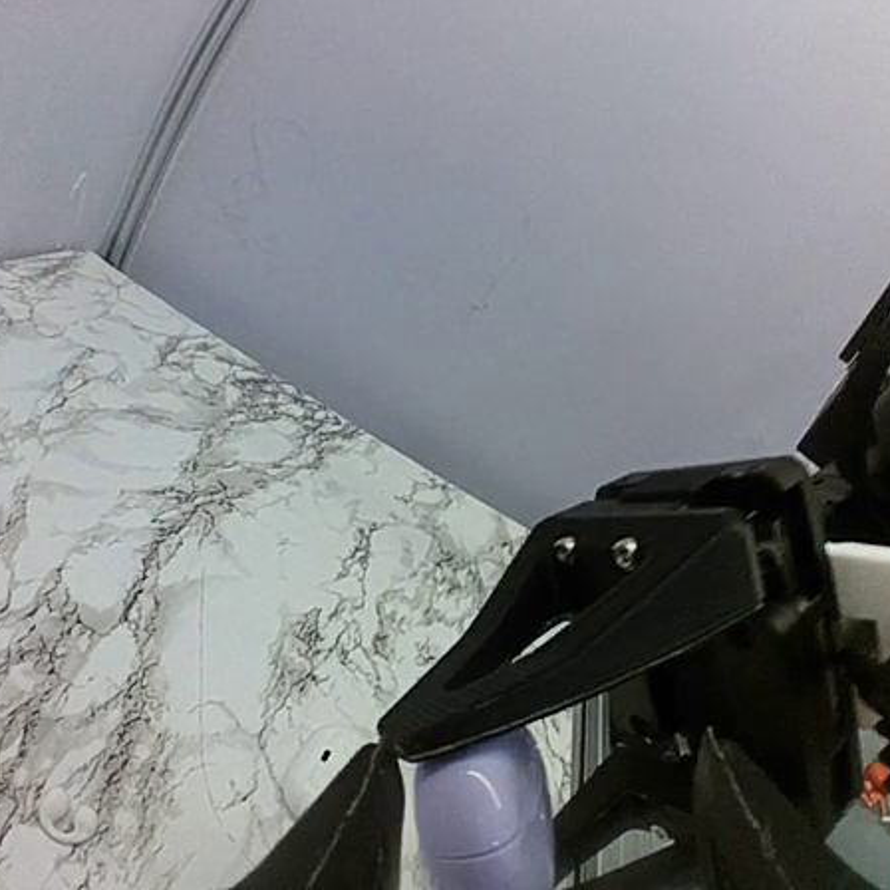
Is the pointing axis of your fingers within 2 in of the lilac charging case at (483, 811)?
Yes

